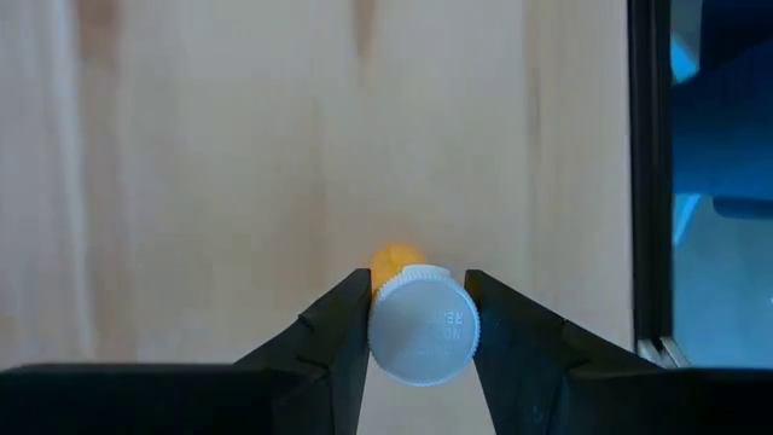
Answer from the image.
Tell me the width of the orange bottle in the real world.
24 mm

The orange bottle is how far from the camera?
86 mm

